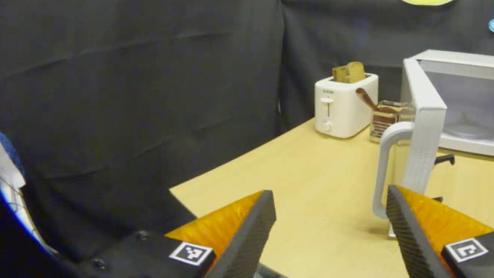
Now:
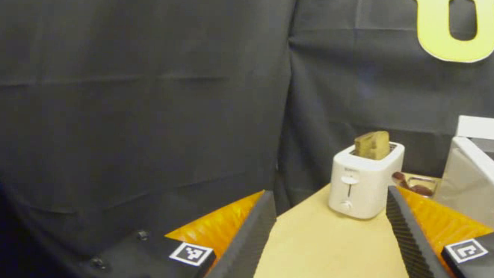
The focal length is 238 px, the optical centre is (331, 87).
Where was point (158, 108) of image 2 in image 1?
[176, 62]
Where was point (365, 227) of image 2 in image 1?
[342, 145]
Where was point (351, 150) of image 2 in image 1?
[331, 78]
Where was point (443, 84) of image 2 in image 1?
[415, 25]
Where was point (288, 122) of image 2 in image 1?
[286, 69]
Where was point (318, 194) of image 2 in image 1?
[308, 122]
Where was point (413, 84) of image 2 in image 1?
[388, 27]
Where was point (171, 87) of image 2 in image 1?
[185, 44]
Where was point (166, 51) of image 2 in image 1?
[178, 17]
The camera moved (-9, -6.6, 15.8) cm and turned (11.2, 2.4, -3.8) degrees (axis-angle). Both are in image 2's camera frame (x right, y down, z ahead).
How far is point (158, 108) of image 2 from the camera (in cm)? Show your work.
Same point in image 1: (176, 62)
Lens distortion: too large to triangulate
Depth by eye ≈ 52.8 cm
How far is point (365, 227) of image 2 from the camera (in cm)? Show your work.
Same point in image 1: (342, 145)
Lens distortion: too large to triangulate
Depth by eye ≈ 46.7 cm
